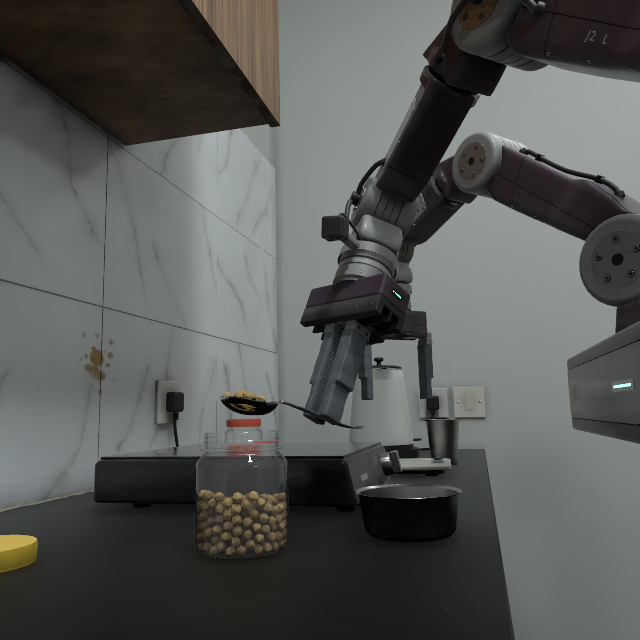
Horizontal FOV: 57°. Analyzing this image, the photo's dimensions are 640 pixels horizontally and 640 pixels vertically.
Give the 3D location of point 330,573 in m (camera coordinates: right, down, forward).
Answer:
(0.008, 0.184, 0.430)

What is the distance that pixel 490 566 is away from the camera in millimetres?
438

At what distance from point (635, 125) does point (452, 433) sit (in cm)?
110.0

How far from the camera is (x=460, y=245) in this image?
174.9 centimetres

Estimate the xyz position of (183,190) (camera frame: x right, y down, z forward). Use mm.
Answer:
(-299, -283, 1295)

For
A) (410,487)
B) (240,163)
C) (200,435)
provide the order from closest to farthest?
1. (410,487)
2. (200,435)
3. (240,163)

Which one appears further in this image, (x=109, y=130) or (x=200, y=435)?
(x=200, y=435)

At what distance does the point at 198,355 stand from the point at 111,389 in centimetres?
33.3

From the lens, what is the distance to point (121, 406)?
1.020 metres

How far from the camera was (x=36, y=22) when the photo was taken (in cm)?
73.6

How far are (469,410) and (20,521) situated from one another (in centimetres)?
125.3

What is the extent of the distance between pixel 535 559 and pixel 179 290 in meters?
1.167

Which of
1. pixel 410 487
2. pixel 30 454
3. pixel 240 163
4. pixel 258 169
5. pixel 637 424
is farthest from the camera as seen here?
pixel 258 169

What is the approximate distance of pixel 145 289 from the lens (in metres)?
1.119

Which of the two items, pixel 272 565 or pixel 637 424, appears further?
pixel 272 565

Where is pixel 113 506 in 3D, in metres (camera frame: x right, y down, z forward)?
(-0.269, 0.243, 0.770)

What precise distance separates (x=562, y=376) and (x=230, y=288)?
3.060 feet

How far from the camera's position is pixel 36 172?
85.2 centimetres

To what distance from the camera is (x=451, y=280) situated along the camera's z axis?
174.1cm

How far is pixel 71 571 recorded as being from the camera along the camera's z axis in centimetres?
45.3

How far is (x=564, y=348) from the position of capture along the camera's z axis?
5.366 feet

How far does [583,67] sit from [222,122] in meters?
0.678

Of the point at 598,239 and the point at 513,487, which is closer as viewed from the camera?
the point at 598,239
